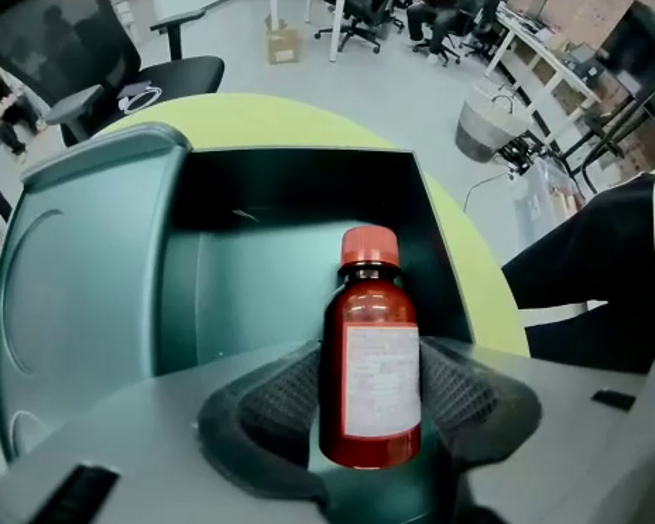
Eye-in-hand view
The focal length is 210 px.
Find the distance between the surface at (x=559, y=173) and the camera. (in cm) 76.7
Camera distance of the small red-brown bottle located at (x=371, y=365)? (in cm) 9.9
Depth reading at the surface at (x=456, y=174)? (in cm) 105.7
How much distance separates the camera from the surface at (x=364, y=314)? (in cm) 9.8
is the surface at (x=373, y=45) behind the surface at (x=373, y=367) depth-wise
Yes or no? yes
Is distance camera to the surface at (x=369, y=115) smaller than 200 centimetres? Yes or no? yes
